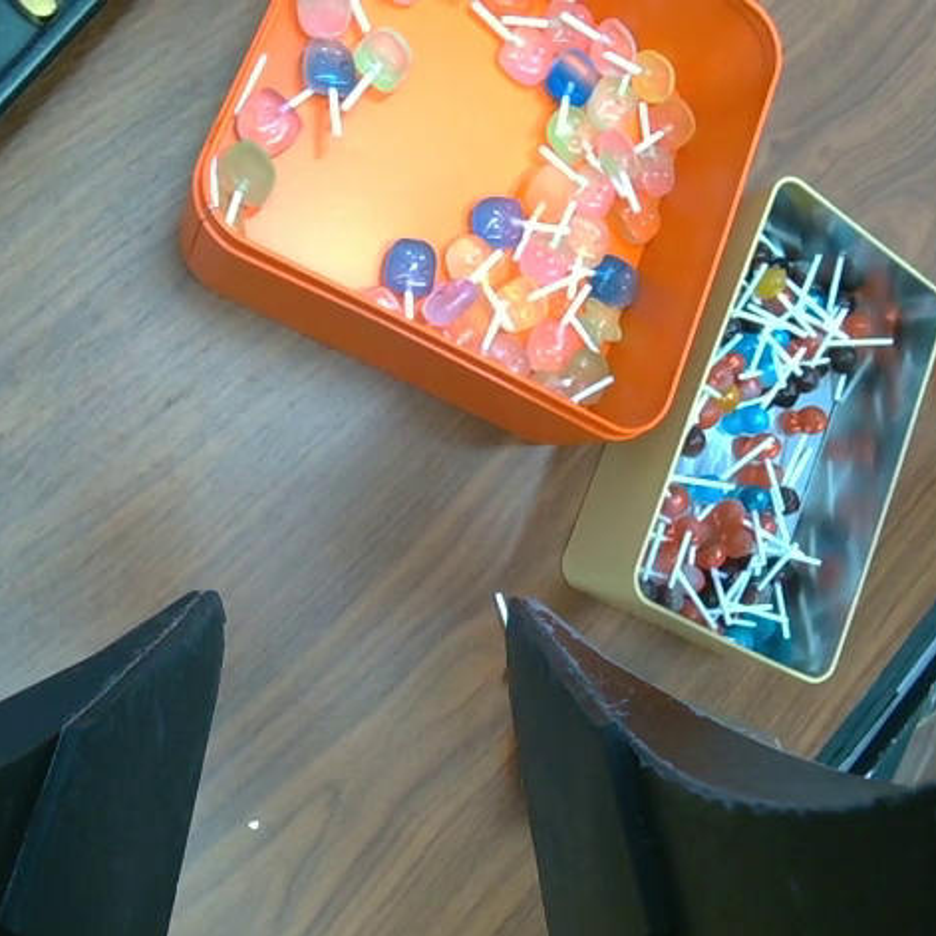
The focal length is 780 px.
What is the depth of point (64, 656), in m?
0.27
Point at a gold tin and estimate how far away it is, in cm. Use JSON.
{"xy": [855, 471], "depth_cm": 38.3}
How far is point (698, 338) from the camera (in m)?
0.31
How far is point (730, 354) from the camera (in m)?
0.35
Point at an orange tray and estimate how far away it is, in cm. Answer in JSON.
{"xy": [444, 144], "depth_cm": 31.4}
